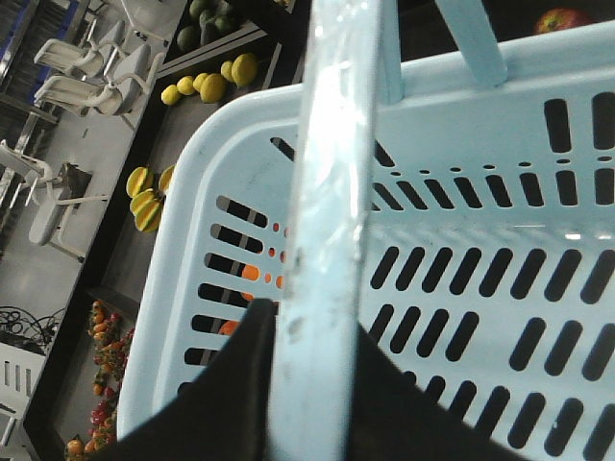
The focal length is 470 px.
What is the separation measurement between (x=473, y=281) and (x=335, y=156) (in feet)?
0.80

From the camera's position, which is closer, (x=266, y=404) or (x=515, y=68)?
(x=266, y=404)

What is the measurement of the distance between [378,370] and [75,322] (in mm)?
1576

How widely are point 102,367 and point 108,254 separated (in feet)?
1.30

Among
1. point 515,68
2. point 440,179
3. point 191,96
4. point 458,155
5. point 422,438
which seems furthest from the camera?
point 191,96

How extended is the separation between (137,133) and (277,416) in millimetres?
1576

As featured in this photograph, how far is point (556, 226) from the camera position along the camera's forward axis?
0.28m

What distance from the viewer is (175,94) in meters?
1.51

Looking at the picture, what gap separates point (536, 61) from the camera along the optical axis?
0.578 feet

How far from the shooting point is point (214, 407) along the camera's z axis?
0.08 meters

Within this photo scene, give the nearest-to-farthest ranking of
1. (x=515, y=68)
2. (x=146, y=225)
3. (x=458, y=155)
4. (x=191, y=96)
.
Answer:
(x=515, y=68), (x=458, y=155), (x=146, y=225), (x=191, y=96)

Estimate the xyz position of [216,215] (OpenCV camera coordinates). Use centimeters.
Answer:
(-4.5, 0.3, 26.6)

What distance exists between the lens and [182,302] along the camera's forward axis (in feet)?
0.81

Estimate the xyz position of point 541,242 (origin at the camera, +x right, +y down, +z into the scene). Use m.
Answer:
(0.147, 0.020, 0.288)

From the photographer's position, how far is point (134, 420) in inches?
9.06

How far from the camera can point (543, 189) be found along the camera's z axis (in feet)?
0.84

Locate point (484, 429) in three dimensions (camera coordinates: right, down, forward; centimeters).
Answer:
(10.7, 12.6, 27.4)

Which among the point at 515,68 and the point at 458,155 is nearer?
the point at 515,68

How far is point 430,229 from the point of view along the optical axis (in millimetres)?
326

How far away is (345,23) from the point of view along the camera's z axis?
0.10 meters

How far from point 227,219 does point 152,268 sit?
0.05 metres

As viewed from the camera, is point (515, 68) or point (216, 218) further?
point (216, 218)

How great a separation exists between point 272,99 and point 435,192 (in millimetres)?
126
